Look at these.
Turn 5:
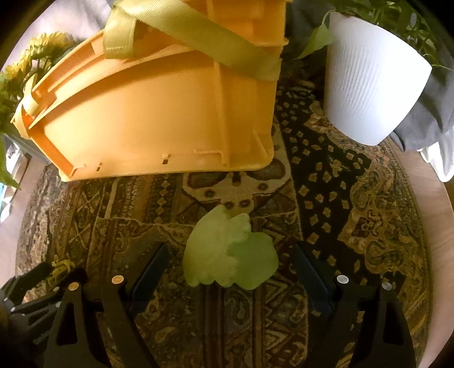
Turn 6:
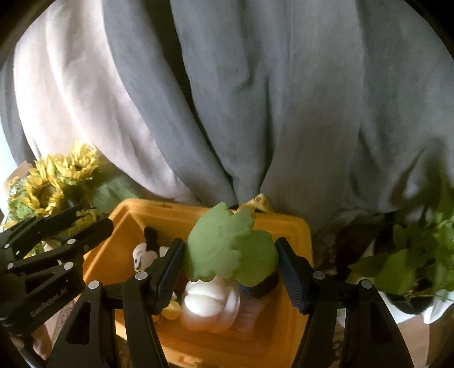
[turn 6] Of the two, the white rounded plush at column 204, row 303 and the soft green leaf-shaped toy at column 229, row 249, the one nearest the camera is the soft green leaf-shaped toy.
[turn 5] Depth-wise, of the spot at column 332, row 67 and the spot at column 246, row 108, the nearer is the spot at column 246, row 108.
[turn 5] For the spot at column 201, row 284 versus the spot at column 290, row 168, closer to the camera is the spot at column 201, row 284.
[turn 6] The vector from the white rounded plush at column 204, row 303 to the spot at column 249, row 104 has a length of 23 centimetres.
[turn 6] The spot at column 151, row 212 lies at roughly 25 centimetres from the camera.
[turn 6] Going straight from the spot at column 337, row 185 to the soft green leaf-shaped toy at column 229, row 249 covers 15 centimetres.
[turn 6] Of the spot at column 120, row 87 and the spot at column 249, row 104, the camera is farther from the spot at column 120, row 87.
